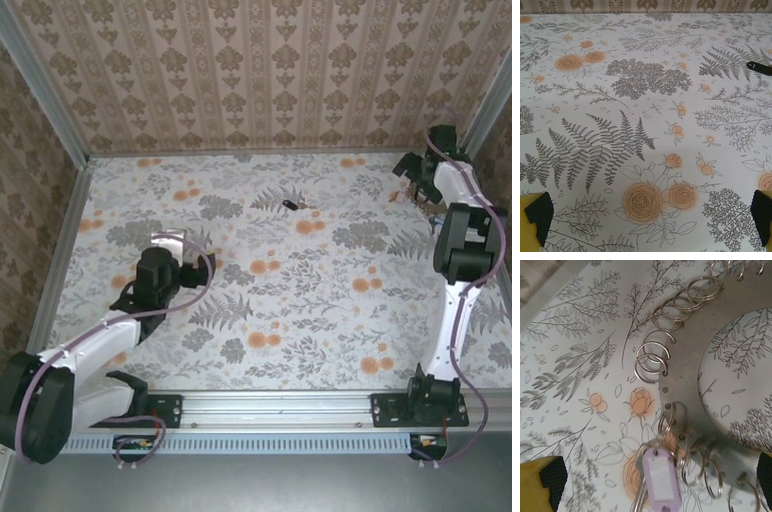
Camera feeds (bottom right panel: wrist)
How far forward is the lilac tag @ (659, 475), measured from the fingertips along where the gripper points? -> 1.3 inches
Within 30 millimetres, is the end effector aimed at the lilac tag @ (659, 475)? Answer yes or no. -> no
